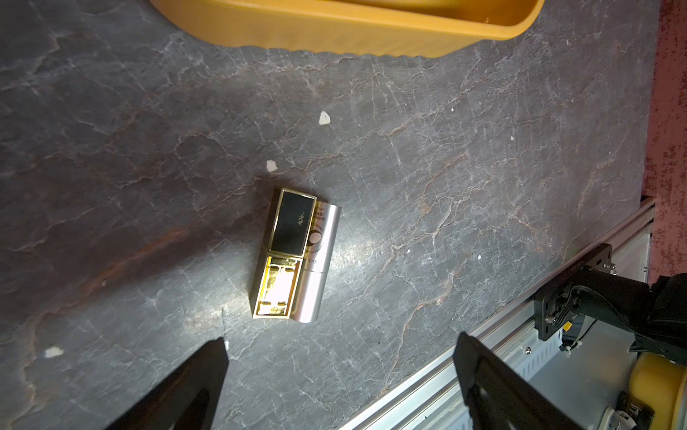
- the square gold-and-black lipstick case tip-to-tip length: 0.075 m
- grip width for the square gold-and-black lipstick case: 0.026 m
